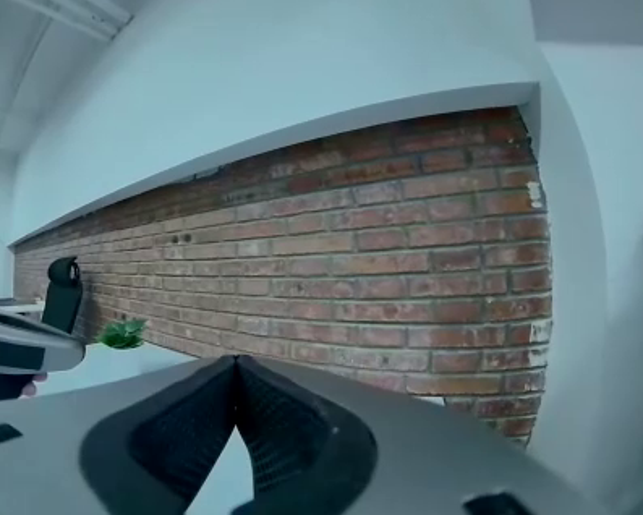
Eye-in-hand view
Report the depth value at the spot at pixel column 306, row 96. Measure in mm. 527 millimetres, roughly.
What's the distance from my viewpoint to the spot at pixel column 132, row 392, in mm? Close to 64 millimetres.
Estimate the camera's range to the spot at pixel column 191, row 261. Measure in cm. Approximately 77.2 centimetres.
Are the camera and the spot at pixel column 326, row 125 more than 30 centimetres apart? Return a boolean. True
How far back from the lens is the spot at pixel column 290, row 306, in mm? Roughly 670 millimetres from the viewpoint.
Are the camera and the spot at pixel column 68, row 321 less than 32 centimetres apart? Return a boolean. False
